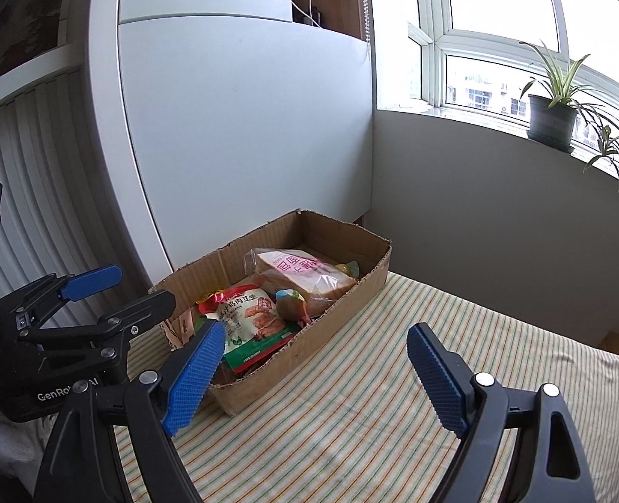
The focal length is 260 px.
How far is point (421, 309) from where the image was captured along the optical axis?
0.295 meters

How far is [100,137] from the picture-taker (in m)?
0.202

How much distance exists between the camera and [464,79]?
0.964 meters

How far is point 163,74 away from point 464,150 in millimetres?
650

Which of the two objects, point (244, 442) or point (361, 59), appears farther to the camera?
point (361, 59)

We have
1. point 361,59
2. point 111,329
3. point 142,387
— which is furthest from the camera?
point 361,59

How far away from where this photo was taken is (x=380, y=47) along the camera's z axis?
1.830ft

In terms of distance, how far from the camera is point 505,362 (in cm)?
21.1

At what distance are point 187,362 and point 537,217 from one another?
74.9 cm

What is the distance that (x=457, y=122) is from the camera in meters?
0.521

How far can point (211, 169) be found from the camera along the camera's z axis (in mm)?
351

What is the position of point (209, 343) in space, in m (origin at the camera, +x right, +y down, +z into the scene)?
(-0.040, 0.037, 0.096)

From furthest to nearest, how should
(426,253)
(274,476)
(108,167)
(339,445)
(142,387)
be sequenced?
1. (426,253)
2. (108,167)
3. (339,445)
4. (274,476)
5. (142,387)

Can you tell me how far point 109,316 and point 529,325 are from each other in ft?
1.361

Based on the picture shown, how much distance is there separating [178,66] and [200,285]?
0.289 m

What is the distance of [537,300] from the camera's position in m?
0.552

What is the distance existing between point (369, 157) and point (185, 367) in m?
0.739

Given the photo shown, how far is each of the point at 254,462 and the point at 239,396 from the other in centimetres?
6.3

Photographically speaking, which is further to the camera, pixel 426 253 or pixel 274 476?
pixel 426 253

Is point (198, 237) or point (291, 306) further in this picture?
point (198, 237)

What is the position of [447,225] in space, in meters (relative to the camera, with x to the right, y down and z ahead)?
(0.388, -0.074, 0.670)

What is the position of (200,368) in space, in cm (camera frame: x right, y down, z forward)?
(-4.1, 4.3, 8.5)

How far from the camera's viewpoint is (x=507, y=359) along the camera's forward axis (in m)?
0.214
